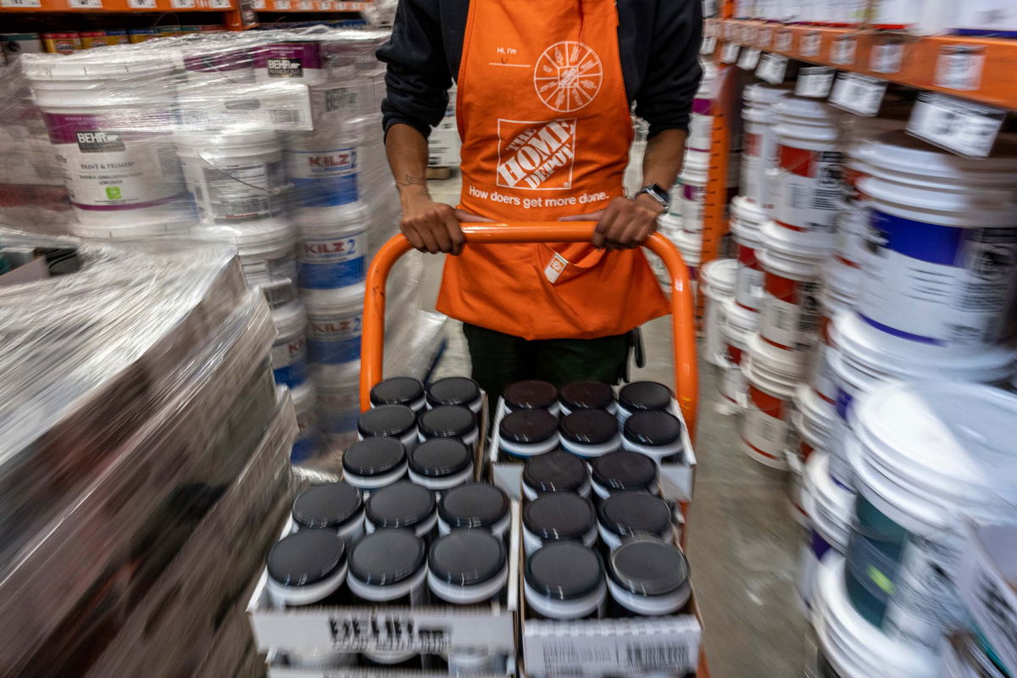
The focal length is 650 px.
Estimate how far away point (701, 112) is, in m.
2.815
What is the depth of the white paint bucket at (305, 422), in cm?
201.8
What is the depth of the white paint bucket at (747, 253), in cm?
216.2
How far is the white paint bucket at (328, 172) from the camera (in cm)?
187.6
